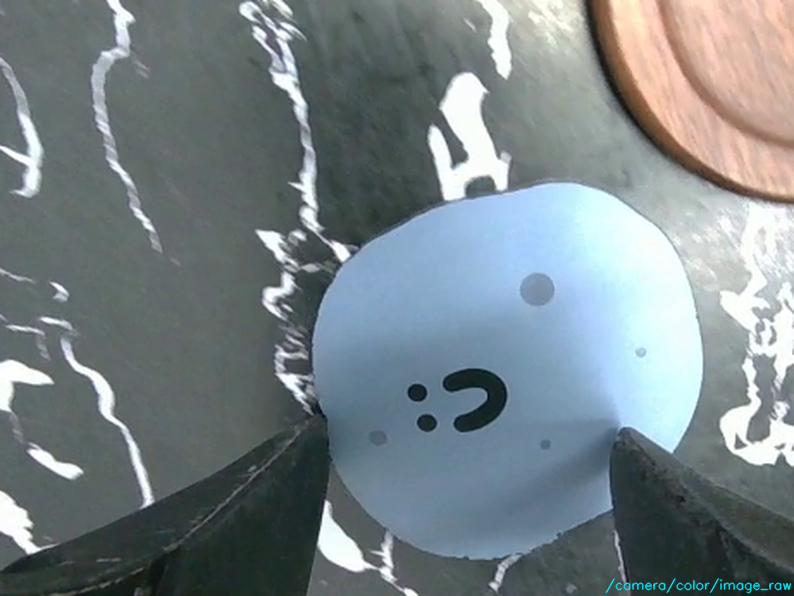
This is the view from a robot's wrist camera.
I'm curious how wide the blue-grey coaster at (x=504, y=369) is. 81 mm.
